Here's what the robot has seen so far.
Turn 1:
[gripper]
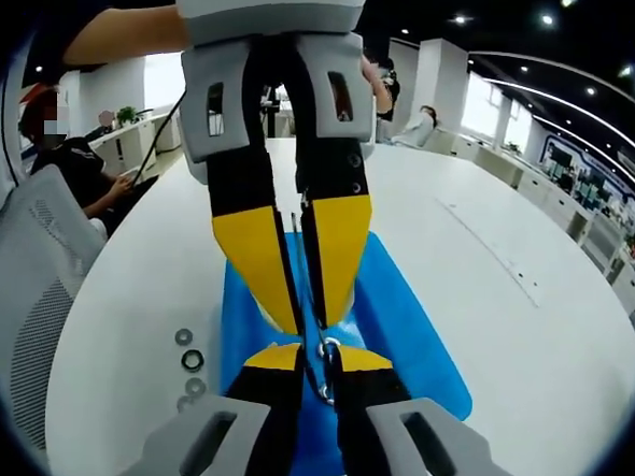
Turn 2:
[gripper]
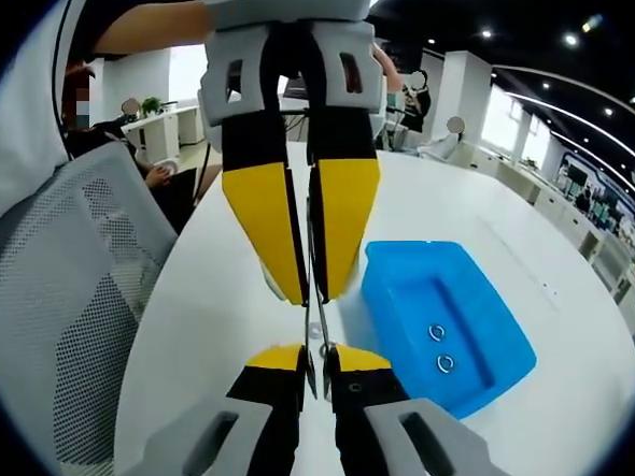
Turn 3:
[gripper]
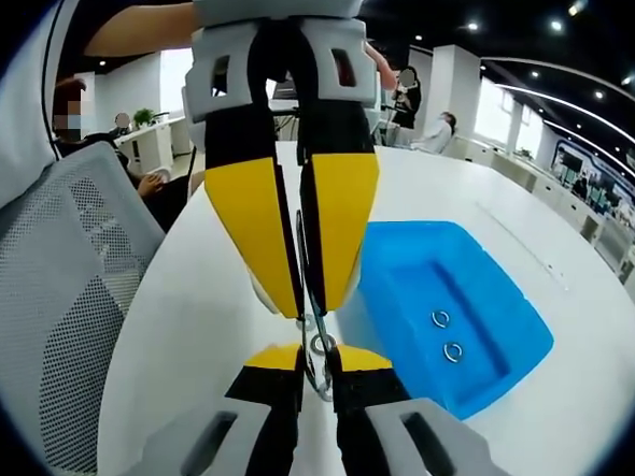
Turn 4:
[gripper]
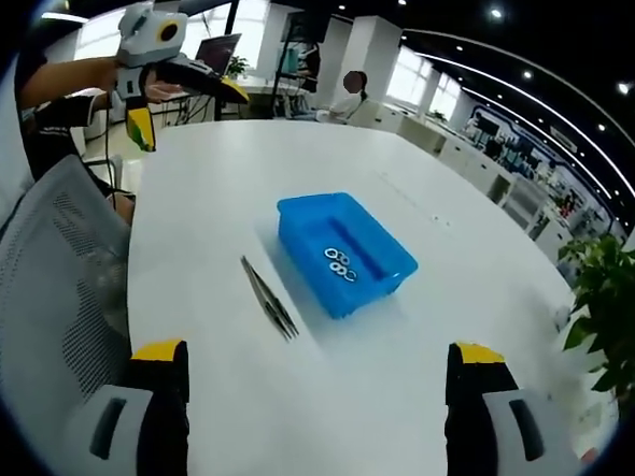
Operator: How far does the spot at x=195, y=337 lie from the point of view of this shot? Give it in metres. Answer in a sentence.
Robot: From where the picture was taken, the spot at x=195, y=337 is about 0.189 meters away.
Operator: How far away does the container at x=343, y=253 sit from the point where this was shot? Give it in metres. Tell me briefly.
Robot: The depth of the container at x=343, y=253 is 0.328 meters.
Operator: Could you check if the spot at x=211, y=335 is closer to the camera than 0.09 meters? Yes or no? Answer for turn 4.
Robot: No
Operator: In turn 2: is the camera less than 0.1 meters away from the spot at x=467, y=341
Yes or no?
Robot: No
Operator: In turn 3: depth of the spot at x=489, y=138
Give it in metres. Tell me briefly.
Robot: The spot at x=489, y=138 sits 3.507 meters from the camera.
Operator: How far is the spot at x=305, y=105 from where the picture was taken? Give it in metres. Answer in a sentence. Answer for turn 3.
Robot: Measured from the camera, the spot at x=305, y=105 is 0.068 meters away.
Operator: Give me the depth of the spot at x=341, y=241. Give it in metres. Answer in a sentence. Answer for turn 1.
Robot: The spot at x=341, y=241 has a depth from the camera of 0.076 meters.
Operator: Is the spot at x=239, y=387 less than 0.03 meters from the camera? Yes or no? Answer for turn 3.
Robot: No
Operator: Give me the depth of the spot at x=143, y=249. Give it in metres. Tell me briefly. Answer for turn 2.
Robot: The spot at x=143, y=249 is at a depth of 0.223 meters.
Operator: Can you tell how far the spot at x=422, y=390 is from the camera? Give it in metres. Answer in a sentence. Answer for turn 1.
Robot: The z-distance from the camera to the spot at x=422, y=390 is 0.112 meters.
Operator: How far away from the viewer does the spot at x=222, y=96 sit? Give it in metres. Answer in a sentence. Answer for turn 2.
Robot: The spot at x=222, y=96 appears at a camera distance of 0.069 meters.
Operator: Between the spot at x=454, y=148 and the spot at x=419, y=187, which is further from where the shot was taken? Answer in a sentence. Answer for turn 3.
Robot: Between the spot at x=419, y=187 and the spot at x=454, y=148, the greater distance from the camera belongs to the spot at x=454, y=148.
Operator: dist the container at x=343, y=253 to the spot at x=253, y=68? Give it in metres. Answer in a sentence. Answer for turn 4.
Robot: Going straight from the container at x=343, y=253 to the spot at x=253, y=68 covers 4.163 meters.
